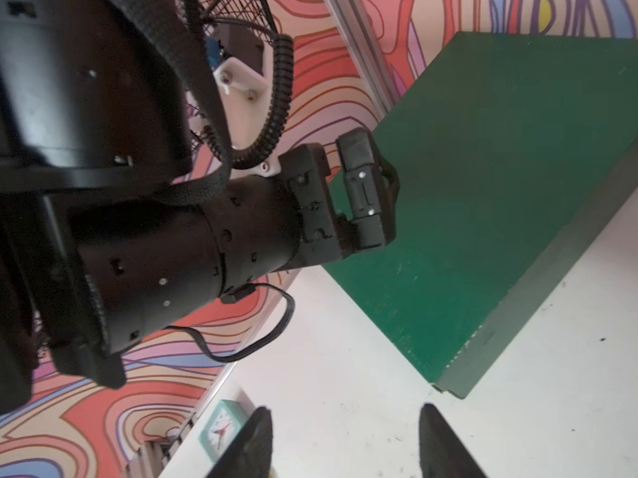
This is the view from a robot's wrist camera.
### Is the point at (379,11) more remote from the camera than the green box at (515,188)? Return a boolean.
True

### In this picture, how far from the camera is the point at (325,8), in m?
0.480

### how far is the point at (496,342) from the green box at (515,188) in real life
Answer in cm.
13.3

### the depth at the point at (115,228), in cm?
13.1

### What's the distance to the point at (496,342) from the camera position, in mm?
265

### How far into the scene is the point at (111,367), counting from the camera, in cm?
14.1

